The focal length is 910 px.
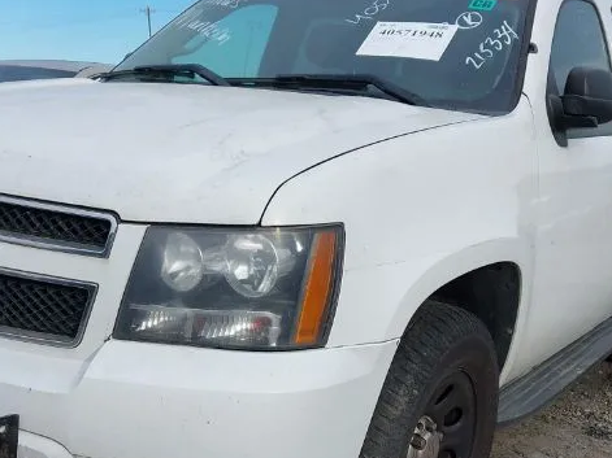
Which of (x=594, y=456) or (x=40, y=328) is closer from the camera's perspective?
(x=40, y=328)

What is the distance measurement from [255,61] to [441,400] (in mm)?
1472

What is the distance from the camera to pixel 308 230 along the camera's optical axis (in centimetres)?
198

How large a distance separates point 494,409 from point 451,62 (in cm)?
112

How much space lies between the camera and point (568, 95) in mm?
3036

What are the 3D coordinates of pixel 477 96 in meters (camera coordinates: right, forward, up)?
(0.53, 2.94, 0.41)

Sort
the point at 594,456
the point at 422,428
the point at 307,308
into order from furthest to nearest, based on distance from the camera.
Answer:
the point at 594,456 > the point at 422,428 > the point at 307,308

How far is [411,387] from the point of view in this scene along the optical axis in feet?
7.40

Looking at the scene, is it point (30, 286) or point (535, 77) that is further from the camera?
point (535, 77)

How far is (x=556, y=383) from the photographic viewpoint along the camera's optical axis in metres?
3.38

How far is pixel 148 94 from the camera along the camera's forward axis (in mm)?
2832

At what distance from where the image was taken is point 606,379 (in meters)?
4.93

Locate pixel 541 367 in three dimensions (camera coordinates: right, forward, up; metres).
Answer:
(0.89, 3.52, -0.53)

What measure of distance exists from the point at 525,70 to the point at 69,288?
67.6 inches

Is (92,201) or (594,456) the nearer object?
(92,201)

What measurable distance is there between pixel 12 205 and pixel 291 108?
849mm

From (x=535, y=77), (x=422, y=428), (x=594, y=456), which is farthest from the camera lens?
(x=594, y=456)

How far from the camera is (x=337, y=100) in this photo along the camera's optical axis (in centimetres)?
273

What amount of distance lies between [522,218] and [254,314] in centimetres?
114

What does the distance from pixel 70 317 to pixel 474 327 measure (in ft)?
3.77

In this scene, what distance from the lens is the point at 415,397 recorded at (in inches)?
89.1

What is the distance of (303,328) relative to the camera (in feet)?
6.43

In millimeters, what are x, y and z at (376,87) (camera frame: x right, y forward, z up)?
(217, 2929, 443)
